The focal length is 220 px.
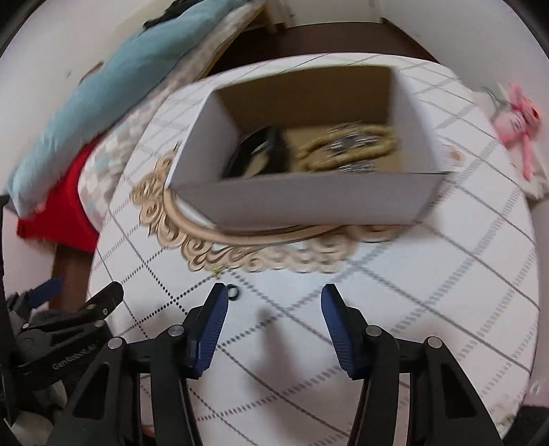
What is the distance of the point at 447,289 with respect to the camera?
0.391ft

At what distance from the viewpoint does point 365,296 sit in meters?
0.138

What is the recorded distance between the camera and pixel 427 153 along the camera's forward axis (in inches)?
4.16

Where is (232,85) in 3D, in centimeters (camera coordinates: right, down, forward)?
(-4.0, -13.0, 17.3)

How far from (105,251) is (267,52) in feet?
5.419

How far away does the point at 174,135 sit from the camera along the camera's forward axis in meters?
0.287

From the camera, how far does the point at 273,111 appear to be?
199 mm

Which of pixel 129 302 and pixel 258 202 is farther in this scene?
pixel 129 302

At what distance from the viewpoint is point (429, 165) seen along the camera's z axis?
106 mm

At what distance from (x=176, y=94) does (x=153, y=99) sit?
0.291ft

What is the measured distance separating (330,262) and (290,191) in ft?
0.213

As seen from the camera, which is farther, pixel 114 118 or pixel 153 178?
pixel 114 118

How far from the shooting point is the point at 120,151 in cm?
33.7

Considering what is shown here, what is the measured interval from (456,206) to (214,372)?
250mm

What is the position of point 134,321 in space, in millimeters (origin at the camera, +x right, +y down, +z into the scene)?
(-153, 105, 183)

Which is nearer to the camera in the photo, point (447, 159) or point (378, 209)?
point (378, 209)

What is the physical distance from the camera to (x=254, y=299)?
16.0cm

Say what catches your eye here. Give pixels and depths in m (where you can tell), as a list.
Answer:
- pink plush toy (519,117)
- small black ring (233,293)
- patterned table (434,293): 0.122 m
- black band (264,152)
- white cardboard box (304,201): 0.137 m
